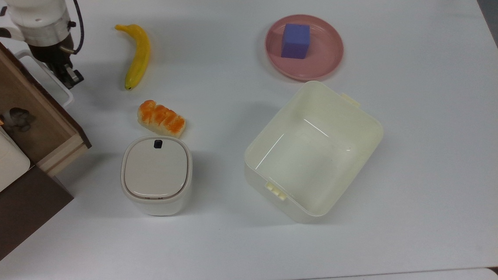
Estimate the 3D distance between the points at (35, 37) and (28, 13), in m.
0.05
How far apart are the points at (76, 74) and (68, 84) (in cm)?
2.8
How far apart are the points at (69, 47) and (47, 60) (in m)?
0.04
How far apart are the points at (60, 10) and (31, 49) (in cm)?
10.9
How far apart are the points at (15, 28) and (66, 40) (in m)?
0.09
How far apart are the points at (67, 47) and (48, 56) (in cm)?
3.5
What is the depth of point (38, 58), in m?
0.68
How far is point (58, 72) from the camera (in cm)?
74.4
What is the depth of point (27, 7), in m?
0.56
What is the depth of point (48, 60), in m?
0.69
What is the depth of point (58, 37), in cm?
63.8
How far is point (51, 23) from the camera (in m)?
0.61
